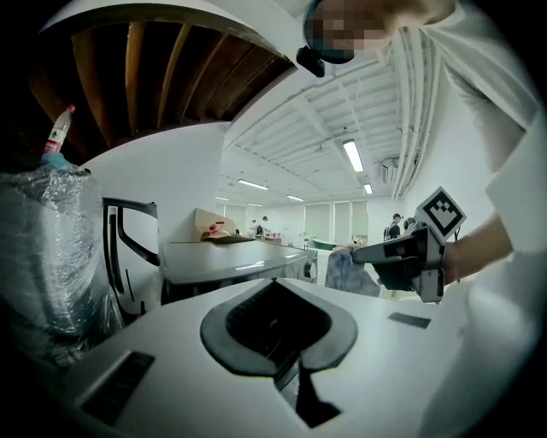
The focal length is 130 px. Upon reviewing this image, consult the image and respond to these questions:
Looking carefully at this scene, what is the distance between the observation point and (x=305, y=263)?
0.485 m

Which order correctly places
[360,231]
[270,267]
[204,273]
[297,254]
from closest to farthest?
[204,273] → [270,267] → [297,254] → [360,231]

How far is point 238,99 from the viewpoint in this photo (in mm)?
1278

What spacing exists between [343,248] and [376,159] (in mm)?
3411

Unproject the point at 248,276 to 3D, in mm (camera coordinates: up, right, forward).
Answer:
(-144, -55, 294)

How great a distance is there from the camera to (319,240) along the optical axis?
204.84 inches

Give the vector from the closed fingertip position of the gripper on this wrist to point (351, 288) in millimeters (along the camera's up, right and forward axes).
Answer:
(-75, 137, 82)

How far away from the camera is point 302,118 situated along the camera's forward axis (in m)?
1.637

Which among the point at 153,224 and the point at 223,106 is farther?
the point at 223,106

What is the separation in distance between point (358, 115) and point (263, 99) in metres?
1.351

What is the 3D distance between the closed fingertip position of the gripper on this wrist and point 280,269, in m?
0.284

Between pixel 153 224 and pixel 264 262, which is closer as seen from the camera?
pixel 264 262

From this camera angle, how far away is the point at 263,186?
173.83 inches

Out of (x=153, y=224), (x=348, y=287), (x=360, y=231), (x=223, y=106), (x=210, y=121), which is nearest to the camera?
(x=348, y=287)

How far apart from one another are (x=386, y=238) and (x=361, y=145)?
2480mm

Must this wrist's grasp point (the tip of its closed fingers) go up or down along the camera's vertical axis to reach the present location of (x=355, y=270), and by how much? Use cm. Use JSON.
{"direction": "down", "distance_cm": 4.0}

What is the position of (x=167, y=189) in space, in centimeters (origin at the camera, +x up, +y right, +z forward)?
(30.8, -113.7, 119.2)

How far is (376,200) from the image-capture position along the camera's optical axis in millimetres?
4088

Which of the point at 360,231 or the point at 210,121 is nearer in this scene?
the point at 210,121

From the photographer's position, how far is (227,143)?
2016 mm

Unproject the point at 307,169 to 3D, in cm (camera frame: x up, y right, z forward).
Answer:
(132.4, 101.3, 340.1)

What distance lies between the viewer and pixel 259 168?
3445 mm

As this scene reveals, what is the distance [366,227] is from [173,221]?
563.4 cm

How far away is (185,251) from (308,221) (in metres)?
5.522

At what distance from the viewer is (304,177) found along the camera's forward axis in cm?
395.0

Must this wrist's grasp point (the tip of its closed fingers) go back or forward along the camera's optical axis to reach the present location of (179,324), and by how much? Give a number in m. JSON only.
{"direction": "back", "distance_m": 0.066}

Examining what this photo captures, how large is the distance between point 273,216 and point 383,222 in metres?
4.459
